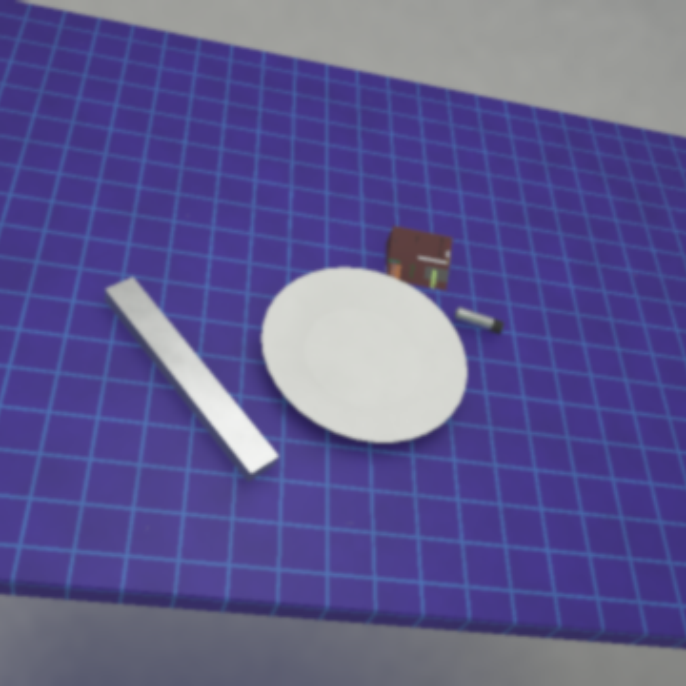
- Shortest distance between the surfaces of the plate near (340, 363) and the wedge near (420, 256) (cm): 1.8
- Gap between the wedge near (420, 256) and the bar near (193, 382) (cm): 23.7
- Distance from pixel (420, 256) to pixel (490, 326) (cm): 10.8
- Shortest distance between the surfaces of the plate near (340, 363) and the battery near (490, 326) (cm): 1.7
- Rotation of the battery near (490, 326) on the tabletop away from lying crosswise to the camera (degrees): 12
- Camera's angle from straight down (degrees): 39
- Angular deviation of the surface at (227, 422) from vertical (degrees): 89
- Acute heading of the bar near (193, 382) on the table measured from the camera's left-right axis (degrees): 49
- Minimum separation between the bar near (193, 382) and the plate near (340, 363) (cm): 4.4
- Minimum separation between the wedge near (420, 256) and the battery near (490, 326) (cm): 3.0
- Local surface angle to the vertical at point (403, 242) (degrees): 62
